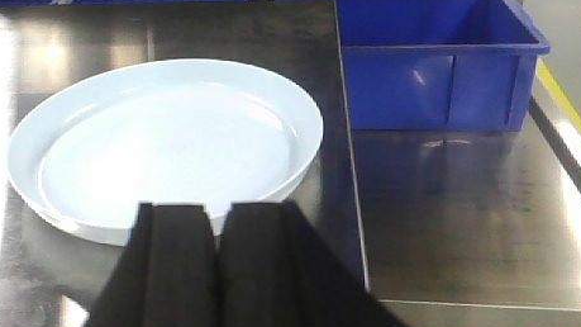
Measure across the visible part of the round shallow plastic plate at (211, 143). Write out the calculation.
Physical size ≈ 17.5 cm
Opposite edges: (9, 168), (321, 131)
Size in pixels = √((321 - 9)² + (168 - 131)²) = 314 px
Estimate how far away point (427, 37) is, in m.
1.056
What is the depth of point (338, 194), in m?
0.332
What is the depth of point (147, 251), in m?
0.098
